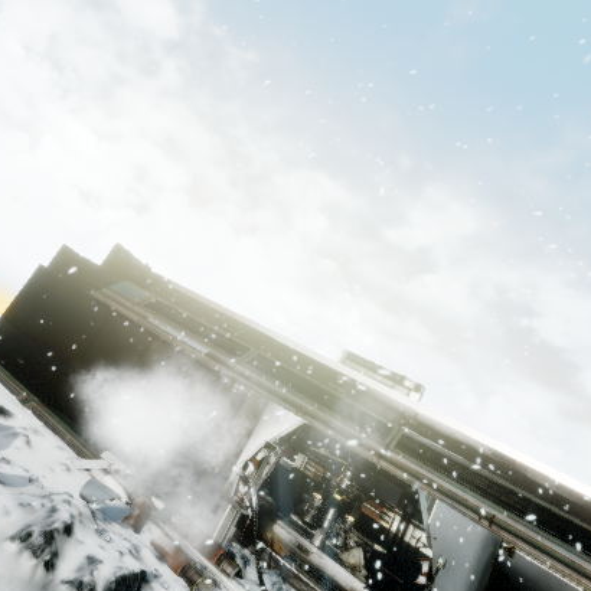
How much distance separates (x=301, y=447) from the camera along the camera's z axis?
702 inches

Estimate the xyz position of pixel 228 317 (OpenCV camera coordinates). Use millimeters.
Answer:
(-2111, 622, 14031)

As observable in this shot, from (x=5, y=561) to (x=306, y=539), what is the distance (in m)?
10.9

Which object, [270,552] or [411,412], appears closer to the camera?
[411,412]

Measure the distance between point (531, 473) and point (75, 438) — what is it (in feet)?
31.1

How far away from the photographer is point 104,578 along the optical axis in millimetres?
5639

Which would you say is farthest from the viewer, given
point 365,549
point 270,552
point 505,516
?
point 365,549

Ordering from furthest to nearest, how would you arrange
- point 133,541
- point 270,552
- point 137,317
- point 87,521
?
point 270,552, point 137,317, point 133,541, point 87,521

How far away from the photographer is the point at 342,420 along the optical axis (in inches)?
392

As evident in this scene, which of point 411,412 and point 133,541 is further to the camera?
point 411,412

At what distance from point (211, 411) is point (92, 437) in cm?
286

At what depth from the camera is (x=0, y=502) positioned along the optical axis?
591cm

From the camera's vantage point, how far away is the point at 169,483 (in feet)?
32.5

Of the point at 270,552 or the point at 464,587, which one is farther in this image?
the point at 270,552

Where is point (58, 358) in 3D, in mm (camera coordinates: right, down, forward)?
(-6211, 1617, 11631)

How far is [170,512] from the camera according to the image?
8.81m

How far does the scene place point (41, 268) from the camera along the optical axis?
13127 millimetres

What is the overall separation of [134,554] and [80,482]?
2.49 m

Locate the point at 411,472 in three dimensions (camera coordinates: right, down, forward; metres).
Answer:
(1.97, 3.07, 9.12)

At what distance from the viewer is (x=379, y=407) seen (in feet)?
37.9

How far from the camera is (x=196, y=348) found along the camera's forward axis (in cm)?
1119

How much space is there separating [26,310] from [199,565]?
846 centimetres

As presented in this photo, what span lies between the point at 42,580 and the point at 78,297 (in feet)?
26.8
